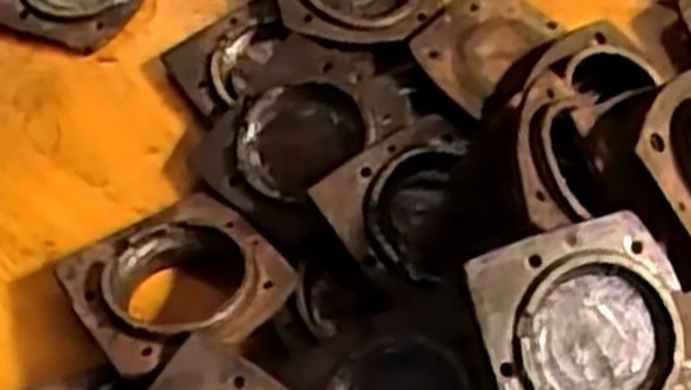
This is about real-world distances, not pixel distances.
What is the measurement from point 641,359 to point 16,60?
87.2 cm

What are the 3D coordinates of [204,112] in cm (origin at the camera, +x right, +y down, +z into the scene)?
(-15.2, -8.9, 117.2)

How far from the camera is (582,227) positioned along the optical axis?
2.629 ft

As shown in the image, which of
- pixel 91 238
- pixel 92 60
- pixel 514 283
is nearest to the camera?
pixel 514 283

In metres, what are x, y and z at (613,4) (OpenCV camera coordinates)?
(0.292, -0.207, 1.185)

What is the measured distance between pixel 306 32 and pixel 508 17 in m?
0.221

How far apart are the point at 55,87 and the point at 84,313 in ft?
1.335

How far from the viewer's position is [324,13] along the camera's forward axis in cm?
120.3

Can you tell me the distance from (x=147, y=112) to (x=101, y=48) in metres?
0.156

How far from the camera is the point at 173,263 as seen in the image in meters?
0.988

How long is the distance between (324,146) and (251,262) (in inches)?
6.85

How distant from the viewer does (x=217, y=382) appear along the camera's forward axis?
2.702ft

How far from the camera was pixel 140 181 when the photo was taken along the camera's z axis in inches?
43.21

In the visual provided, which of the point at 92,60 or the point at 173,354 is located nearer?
the point at 173,354

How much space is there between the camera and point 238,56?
1186mm

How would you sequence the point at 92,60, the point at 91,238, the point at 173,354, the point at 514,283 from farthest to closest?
the point at 92,60 > the point at 91,238 > the point at 173,354 > the point at 514,283

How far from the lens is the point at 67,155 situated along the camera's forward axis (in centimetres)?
113.1

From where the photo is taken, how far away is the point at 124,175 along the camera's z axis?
1.098 m

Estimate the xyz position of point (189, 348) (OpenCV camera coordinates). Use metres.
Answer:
(-0.123, 0.121, 0.860)

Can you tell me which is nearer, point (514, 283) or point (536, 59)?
point (514, 283)

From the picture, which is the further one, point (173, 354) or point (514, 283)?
point (173, 354)

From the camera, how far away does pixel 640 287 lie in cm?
80.0

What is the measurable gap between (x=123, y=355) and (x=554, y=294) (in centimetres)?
34.3
